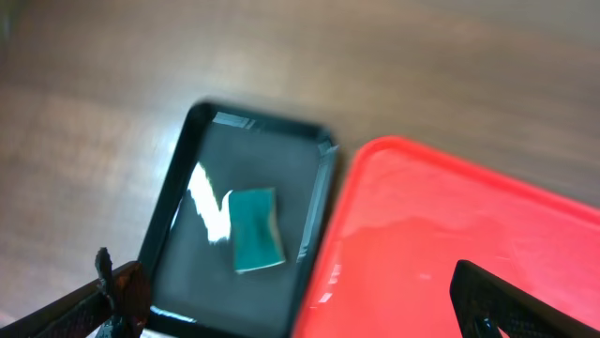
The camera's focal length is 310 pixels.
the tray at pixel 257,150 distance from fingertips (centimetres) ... 31.8
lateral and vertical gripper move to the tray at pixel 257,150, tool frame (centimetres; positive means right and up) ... [-5.7, -8.3]
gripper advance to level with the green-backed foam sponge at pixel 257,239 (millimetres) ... 206
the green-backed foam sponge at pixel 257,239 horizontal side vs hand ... left
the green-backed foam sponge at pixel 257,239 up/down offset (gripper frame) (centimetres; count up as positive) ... -15.3
